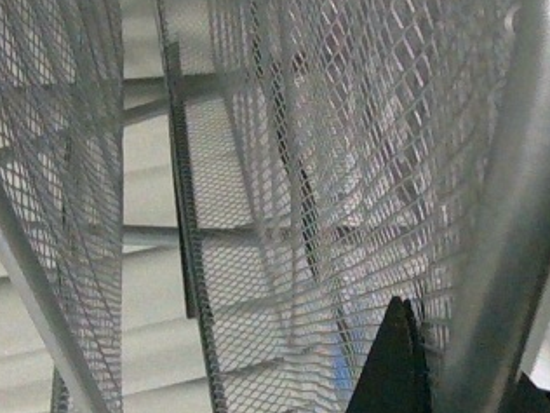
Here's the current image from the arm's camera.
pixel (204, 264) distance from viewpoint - 0.312 m
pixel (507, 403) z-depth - 0.072 m
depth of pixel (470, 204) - 0.073 m
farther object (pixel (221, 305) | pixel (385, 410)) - Pixel (221, 305)
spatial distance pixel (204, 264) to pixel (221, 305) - 0.025 m
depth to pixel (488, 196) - 0.069 m
